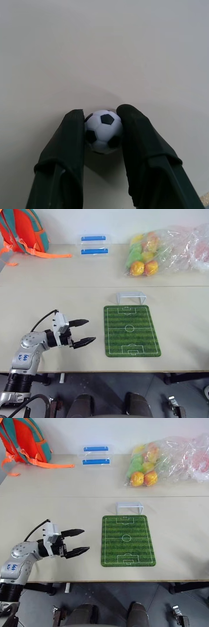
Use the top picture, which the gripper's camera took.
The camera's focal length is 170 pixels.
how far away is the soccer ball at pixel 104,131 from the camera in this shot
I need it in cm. 8 centimeters.
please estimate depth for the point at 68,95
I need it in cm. 10 centimeters.
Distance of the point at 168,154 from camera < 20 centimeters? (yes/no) Yes.
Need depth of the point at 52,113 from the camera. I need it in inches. 4 inches.
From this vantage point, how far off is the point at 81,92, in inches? 4 inches.
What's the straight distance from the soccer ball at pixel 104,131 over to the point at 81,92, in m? 0.04 meters.
